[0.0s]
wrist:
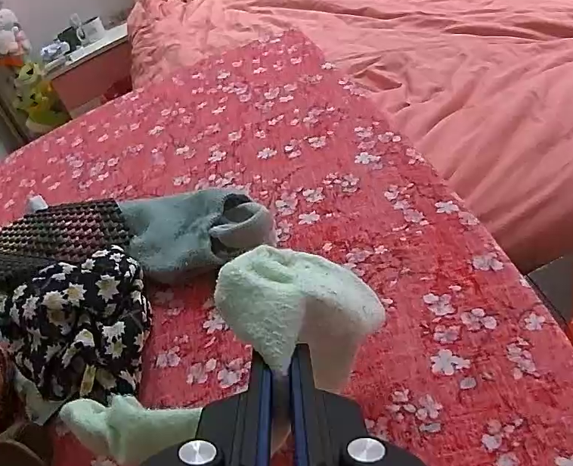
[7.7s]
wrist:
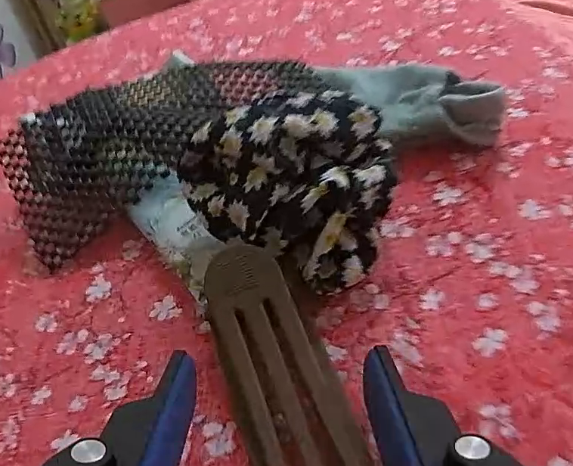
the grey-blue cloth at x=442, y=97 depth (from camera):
17.3 cm
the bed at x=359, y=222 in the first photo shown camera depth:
21.4 cm
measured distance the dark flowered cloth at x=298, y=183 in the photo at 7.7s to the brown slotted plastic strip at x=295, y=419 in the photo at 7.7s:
6.4 cm
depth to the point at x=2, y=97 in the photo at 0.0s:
189.2 cm
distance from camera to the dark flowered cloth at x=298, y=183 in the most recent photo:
12.7 cm
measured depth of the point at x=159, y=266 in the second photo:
16.7 cm
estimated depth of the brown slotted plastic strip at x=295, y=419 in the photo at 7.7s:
11.5 cm
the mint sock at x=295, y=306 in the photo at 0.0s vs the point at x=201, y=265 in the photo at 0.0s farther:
The point at x=201, y=265 in the photo at 0.0s
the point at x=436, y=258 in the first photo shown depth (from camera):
18.7 cm
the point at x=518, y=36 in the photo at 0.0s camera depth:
81.8 cm
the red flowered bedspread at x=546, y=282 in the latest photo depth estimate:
13.1 cm
